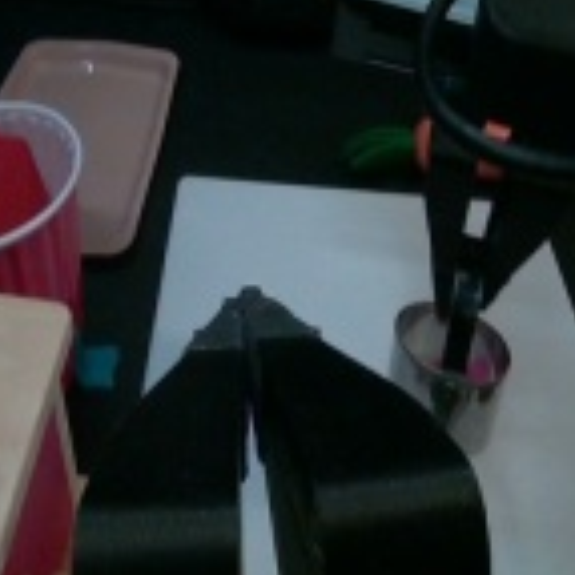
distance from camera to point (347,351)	39 cm
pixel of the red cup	(22,263)
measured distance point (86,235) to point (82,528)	37 cm
